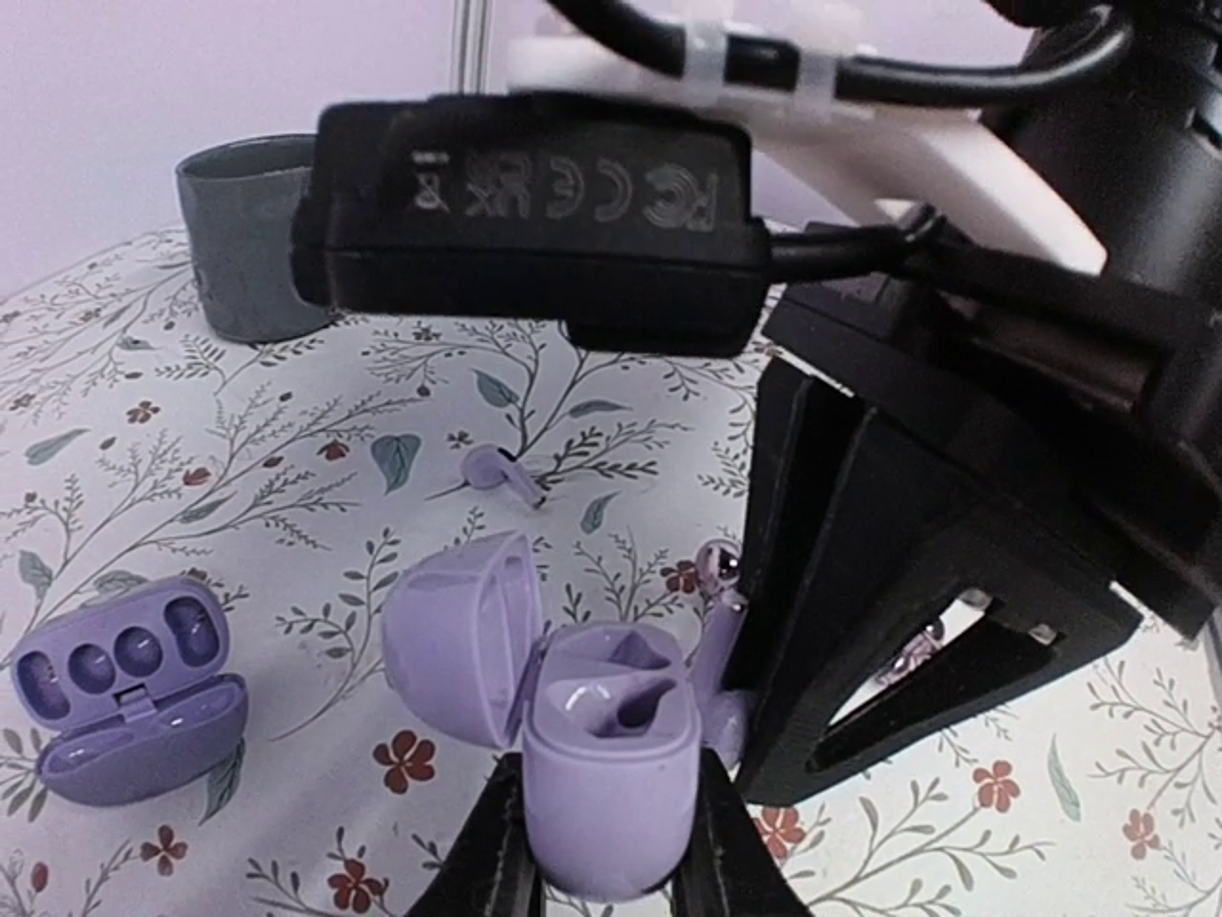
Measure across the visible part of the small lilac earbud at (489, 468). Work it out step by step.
Physical size ≈ 2.8 cm
Edge pixels: (463, 460), (536, 483)
Apparent size = √((536 − 463)² + (483 − 460)²) = 77 px
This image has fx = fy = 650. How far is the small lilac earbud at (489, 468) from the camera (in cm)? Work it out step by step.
Depth = focal length × physical size / apparent size = 650 × 2.8 / 77 = 23.6 cm
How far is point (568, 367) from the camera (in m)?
0.302
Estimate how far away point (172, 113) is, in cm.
37.3
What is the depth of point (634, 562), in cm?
21.1
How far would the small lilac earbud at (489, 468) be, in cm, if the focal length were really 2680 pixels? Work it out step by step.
Depth = focal length × physical size / apparent size = 2680 × 2.8 / 77 = 97.5 cm
